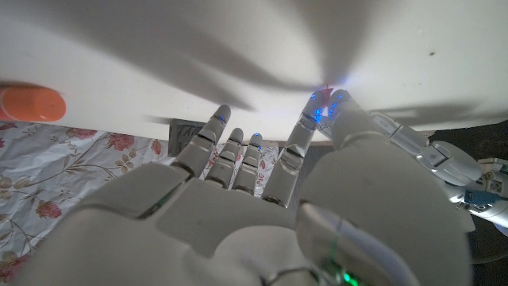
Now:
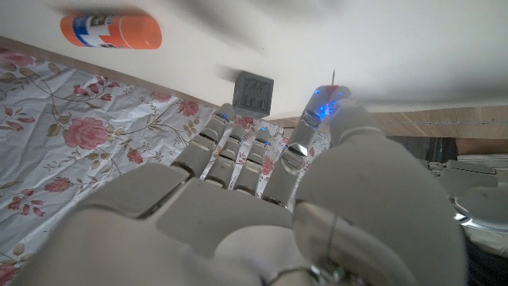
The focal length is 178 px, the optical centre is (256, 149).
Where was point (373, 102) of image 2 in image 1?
hidden
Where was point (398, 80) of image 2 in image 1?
hidden
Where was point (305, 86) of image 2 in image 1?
[240, 126]
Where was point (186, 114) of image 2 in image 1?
[119, 147]
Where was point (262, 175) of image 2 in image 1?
hidden
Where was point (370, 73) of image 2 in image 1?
[289, 119]
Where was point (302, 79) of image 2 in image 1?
[235, 122]
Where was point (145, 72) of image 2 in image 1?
hidden
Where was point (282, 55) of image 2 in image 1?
[210, 110]
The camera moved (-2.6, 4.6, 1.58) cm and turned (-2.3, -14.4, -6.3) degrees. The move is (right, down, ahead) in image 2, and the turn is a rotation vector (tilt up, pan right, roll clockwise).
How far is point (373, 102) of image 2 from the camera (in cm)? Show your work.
Match in image 1: hidden, so can't triangulate
Depth ≈ 31.6 cm
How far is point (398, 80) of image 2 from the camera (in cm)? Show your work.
Match in image 1: hidden, so can't triangulate
Depth ≈ 22.9 cm
